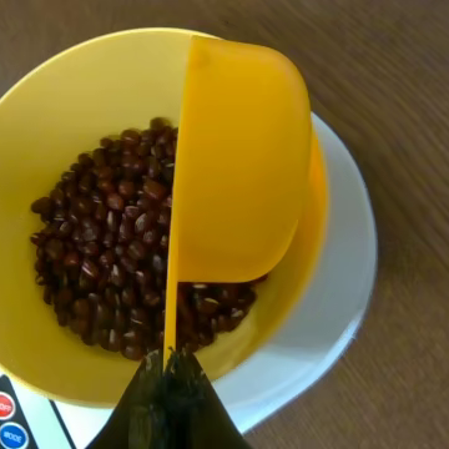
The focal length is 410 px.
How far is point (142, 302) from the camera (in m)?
0.146
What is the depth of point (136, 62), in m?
0.142
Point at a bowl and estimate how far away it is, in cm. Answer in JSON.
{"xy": [107, 86], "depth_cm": 15.0}
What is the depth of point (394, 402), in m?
0.162
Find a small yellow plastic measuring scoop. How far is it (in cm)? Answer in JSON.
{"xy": [241, 185], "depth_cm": 9.8}
